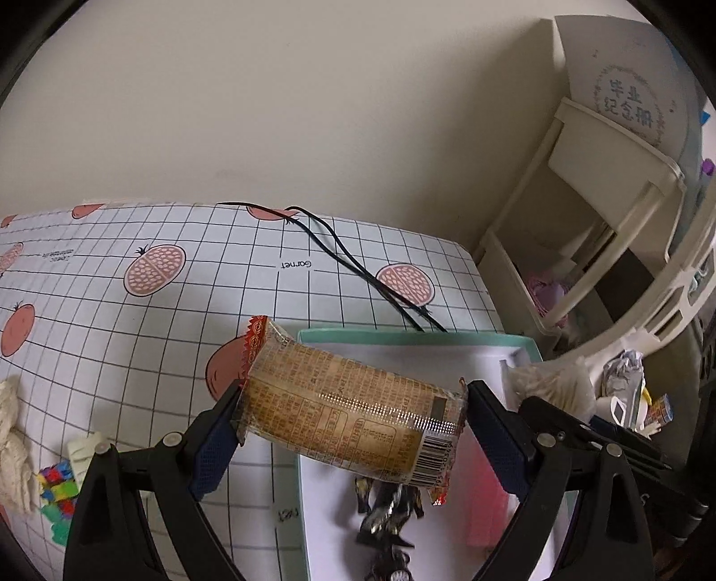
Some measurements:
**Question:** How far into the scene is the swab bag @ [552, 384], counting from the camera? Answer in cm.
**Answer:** 13.8 centimetres

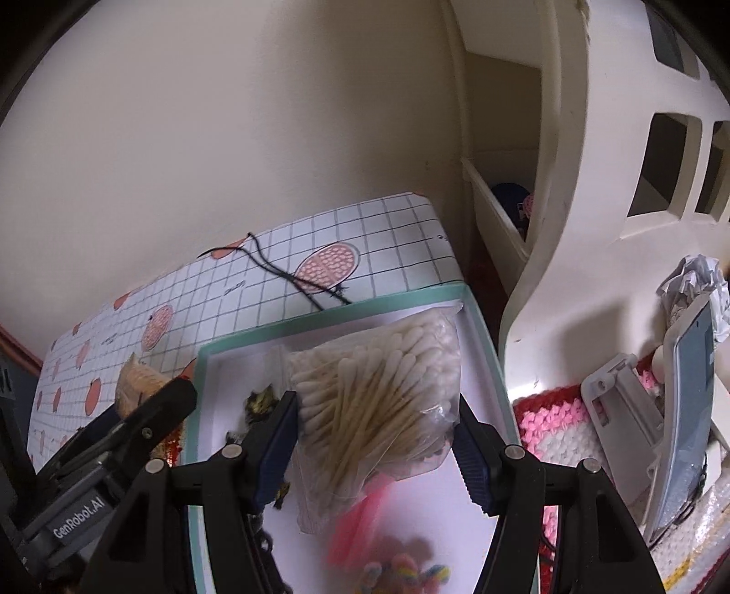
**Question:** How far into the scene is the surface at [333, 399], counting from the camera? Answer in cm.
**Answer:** 10.8 centimetres

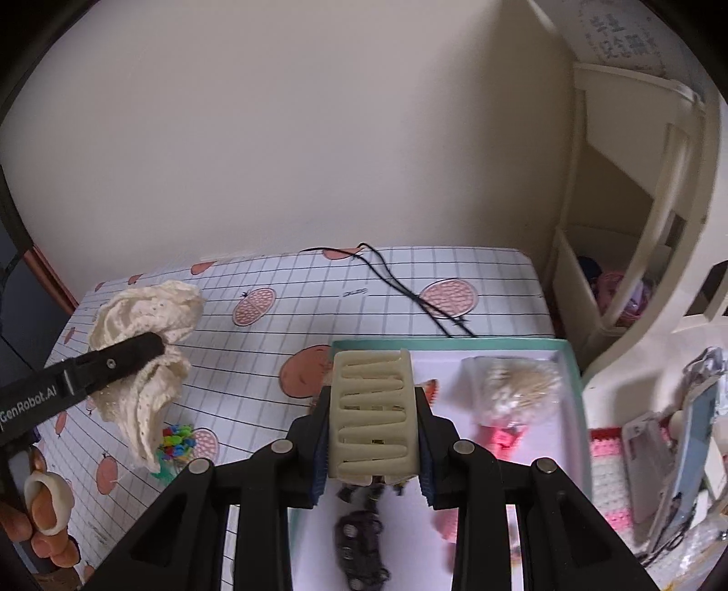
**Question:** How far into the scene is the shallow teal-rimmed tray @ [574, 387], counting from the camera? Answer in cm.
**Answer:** 19.5 centimetres

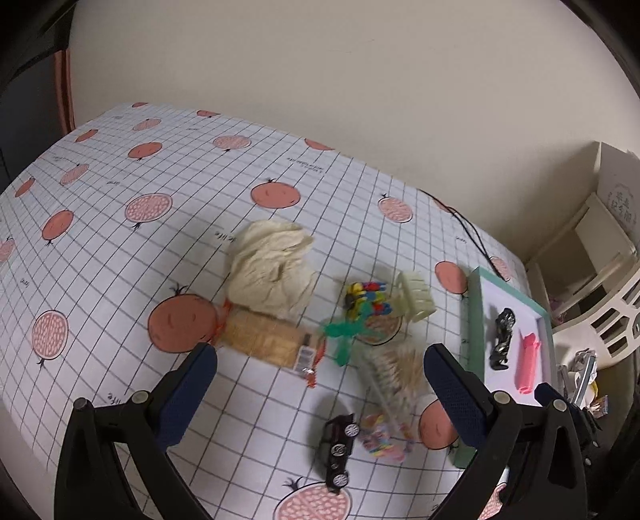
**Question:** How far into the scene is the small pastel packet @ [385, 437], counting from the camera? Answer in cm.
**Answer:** 16.5 centimetres

